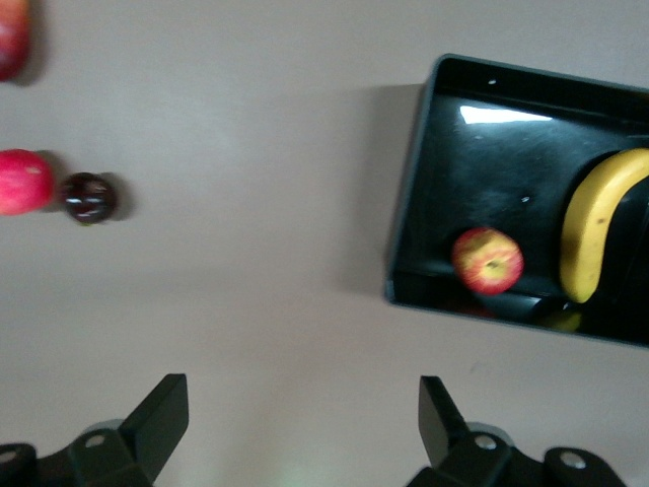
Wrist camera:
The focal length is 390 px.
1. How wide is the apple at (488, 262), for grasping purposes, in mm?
Approx. 77 mm
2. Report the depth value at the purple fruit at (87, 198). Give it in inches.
Approx. 17.3 in
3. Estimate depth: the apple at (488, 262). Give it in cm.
Approx. 42.2 cm
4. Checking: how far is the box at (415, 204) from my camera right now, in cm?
Approx. 47.5 cm
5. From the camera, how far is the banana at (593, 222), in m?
Approx. 0.428 m
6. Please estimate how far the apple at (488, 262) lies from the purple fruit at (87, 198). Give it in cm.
Approx. 45.0 cm
